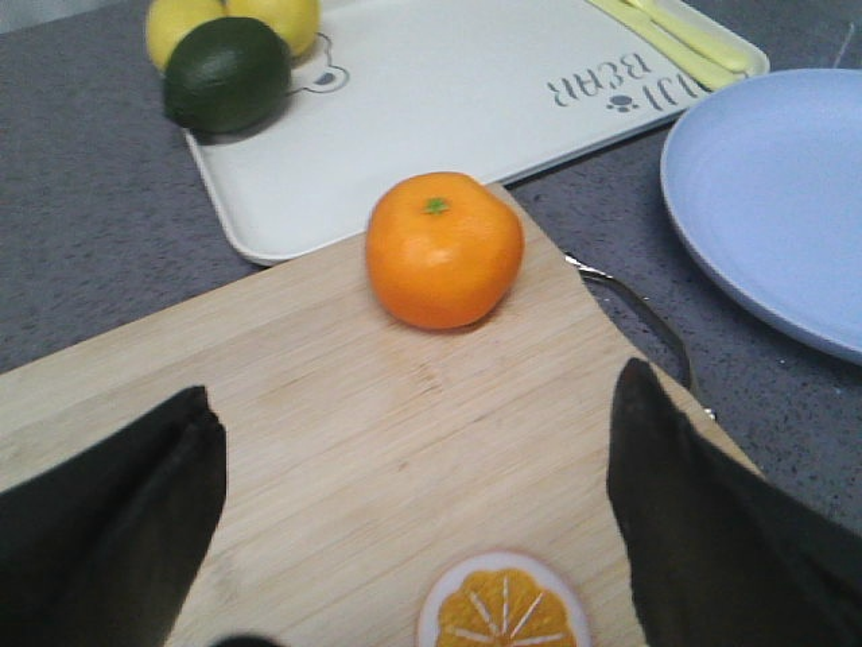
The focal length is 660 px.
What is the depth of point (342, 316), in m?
0.33
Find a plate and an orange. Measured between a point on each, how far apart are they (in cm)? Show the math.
Plate: at (761, 162), depth ≈ 39.6 cm
Orange: at (445, 241), depth ≈ 28.7 cm
Offset in the image plane ≈ 19.8 cm
Depth offset = 39.6 - 28.7 = 10.9 cm
Distance = √(offset in the image plane² + depth offset²) = √(19.8² + 10.9²) = 22.6 cm
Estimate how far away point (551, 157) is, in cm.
39.5
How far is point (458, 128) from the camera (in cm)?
43.6
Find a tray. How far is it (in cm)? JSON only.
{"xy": [494, 90], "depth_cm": 46.1}
